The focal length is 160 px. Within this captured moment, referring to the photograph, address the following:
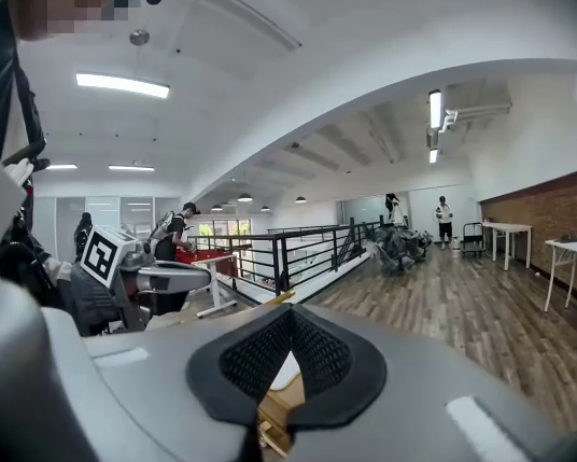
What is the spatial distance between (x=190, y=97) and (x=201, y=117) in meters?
0.706

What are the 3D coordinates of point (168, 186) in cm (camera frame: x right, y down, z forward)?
(-400.4, -142.9, 460.4)

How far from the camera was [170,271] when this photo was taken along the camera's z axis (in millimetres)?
203

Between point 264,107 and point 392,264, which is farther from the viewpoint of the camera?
point 392,264

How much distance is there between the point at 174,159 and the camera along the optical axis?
178.55 inches

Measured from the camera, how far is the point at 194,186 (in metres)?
4.444

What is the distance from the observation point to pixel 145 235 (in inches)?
166.83

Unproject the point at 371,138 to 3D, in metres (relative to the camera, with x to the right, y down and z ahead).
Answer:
(2.435, -2.699, 4.001)

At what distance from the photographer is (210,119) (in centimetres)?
306.4

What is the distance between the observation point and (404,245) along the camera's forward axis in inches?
128.51

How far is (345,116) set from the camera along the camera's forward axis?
1.350 metres

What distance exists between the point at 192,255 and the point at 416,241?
14.120 ft

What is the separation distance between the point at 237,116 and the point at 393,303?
3.857 m

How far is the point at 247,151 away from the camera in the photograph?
7.439 ft

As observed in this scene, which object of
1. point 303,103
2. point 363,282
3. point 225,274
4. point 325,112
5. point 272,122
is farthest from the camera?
point 363,282

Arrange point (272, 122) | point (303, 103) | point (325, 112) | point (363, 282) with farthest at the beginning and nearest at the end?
point (363, 282)
point (272, 122)
point (303, 103)
point (325, 112)

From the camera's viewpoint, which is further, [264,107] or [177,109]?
[177,109]

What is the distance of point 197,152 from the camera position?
4156 millimetres

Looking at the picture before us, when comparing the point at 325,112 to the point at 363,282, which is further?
the point at 363,282

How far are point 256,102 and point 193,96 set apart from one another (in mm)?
1462

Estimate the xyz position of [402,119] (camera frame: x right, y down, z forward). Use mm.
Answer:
(2665, -2619, 2835)

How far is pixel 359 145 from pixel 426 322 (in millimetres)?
5071

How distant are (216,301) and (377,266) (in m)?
3.359
